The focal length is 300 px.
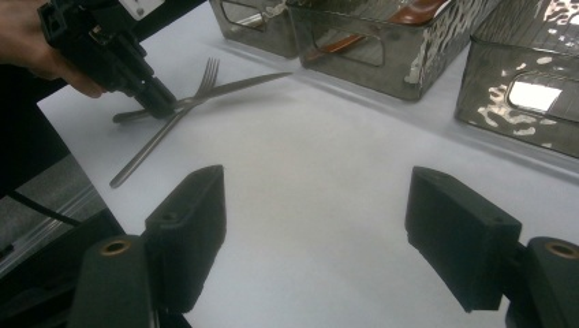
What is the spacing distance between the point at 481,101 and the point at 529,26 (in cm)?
16.3

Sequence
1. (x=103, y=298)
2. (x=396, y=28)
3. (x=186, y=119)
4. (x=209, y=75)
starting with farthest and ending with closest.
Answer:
1. (x=209, y=75)
2. (x=186, y=119)
3. (x=396, y=28)
4. (x=103, y=298)

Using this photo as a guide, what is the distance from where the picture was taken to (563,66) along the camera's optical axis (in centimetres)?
17.8

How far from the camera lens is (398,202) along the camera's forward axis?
224 millimetres

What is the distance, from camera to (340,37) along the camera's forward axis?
35.7 centimetres

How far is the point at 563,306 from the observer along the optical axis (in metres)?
0.049

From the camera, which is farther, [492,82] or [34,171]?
[34,171]

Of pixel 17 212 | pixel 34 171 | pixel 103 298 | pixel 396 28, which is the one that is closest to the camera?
pixel 103 298

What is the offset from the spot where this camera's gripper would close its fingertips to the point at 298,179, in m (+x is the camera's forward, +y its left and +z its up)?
(0.147, 0.001, -0.007)

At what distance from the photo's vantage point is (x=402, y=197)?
22.7 cm

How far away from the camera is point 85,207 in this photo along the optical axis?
1.214 meters

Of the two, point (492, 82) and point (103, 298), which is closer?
point (103, 298)

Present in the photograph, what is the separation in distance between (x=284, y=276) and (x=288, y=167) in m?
0.098

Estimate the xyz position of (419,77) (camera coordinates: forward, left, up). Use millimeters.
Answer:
(260, -115, 77)

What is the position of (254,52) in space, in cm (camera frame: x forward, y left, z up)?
(40.8, 4.7, 15.4)

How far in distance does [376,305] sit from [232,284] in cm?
9.9

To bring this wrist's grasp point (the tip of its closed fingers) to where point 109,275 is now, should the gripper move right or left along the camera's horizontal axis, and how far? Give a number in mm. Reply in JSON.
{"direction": "left", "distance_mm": 43}

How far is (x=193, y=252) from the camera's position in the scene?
70 millimetres

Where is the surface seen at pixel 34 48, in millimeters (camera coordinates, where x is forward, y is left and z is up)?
(265, 229, 104)

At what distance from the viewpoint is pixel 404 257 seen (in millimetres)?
199

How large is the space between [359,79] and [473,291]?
0.264 m

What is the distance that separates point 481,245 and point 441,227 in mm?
14

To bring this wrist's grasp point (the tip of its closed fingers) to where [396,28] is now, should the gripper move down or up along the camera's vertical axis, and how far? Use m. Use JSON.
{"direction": "up", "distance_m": 0.116}

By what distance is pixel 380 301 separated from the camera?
186 mm

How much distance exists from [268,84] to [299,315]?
0.256 metres

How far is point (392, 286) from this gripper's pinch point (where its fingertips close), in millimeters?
120

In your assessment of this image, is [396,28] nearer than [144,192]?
Yes
